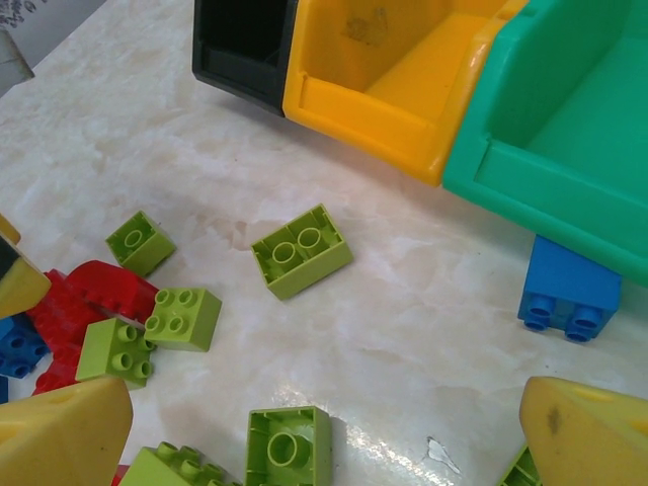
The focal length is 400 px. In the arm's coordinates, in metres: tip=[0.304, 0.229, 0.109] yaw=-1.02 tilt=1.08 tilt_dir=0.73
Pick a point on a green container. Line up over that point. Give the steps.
Green container: pixel (574, 90)
Spot straight below the gripper: (399, 451)
Offset right in the image ≈ 0.124 m
Offset up in the image ≈ 0.176 m
Image right, in the arm's axes = (cos(yaw), sin(yaw)) = (cos(-1.02), sin(-1.02)) = (0.523, -0.852)
Image up, in the arm's axes = (-sin(yaw), cos(yaw)) = (0.852, 0.523)
Move = offset right × image right + offset up × image up = 0.124 × (0.523, -0.852) + 0.176 × (0.852, 0.523) = (0.215, -0.014) m
New position = tip + move = (0.304, 0.229) + (0.215, -0.014) = (0.519, 0.215) m
Length of the move = √(0.215² + (-0.014)²) = 0.215 m
Lined up already (within 0.02 m)? 0.215 ≥ 0.02, so no
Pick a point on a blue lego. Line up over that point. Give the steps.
Blue lego: pixel (572, 294)
Spot straight below the gripper: (399, 451)
Offset right in the image ≈ 0.078 m
Offset up in the image ≈ 0.046 m
Image right, in the arm's axes = (cos(yaw), sin(yaw)) = (cos(-1.02), sin(-1.02)) = (0.523, -0.852)
Image up, in the arm's axes = (-sin(yaw), cos(yaw)) = (0.852, 0.523)
Move = offset right × image right + offset up × image up = 0.078 × (0.523, -0.852) + 0.046 × (0.852, 0.523) = (0.080, -0.042) m
New position = tip + move = (0.304, 0.229) + (0.080, -0.042) = (0.384, 0.187) m
Length of the move = √(0.080² + (-0.042)²) = 0.090 m
Lined up already (within 0.02 m)? 0.090 ≥ 0.02, so no
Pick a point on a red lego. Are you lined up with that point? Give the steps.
Red lego: pixel (108, 286)
Spot straight below the gripper: (399, 451)
Offset right in the image ≈ -0.158 m
Offset up in the image ≈ 0.092 m
Image right, in the arm's axes = (cos(yaw), sin(yaw)) = (cos(-1.02), sin(-1.02)) = (0.523, -0.852)
Image up, in the arm's axes = (-sin(yaw), cos(yaw)) = (0.852, 0.523)
Move = offset right × image right + offset up × image up = -0.158 × (0.523, -0.852) + 0.092 × (0.852, 0.523) = (-0.004, 0.183) m
New position = tip + move = (0.304, 0.229) + (-0.004, 0.183) = (0.300, 0.412) m
Length of the move = √((-0.004)² + 0.183²) = 0.183 m
Lined up (within 0.02 m)? 0.183 ≥ 0.02, so no
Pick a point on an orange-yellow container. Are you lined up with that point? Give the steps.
Orange-yellow container: pixel (383, 71)
Spot straight below the gripper: (399, 451)
Offset right in the image ≈ 0.019 m (as if seen from straight overhead; perspective puts the point's pixel left of the landing spot)
Offset up in the image ≈ 0.245 m
Image right, in the arm's axes = (cos(yaw), sin(yaw)) = (cos(-1.02), sin(-1.02)) = (0.523, -0.852)
Image up, in the arm's axes = (-sin(yaw), cos(yaw)) = (0.852, 0.523)
Move = offset right × image right + offset up × image up = 0.019 × (0.523, -0.852) + 0.245 × (0.852, 0.523) = (0.219, 0.112) m
New position = tip + move = (0.304, 0.229) + (0.219, 0.112) = (0.523, 0.341) m
Length of the move = √(0.219² + 0.112²) = 0.246 m
Lined up (within 0.02 m)? 0.246 ≥ 0.02, so no
